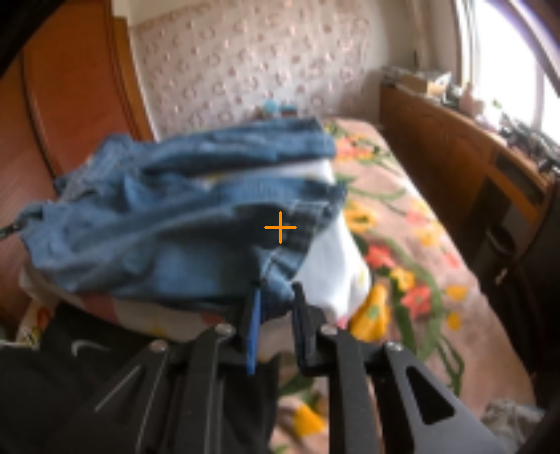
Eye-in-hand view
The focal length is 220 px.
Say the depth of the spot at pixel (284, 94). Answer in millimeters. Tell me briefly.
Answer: Roughly 1773 mm from the viewpoint.
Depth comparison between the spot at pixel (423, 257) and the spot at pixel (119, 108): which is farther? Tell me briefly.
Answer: the spot at pixel (119, 108)
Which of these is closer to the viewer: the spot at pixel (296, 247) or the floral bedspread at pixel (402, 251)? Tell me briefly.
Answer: The spot at pixel (296, 247) is closest.
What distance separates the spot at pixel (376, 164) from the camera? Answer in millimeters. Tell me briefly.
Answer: Looks like 801 mm.
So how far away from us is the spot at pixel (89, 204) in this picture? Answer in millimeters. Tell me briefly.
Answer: It's about 264 mm away.
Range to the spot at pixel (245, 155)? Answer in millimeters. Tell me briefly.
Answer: Depth: 295 mm.
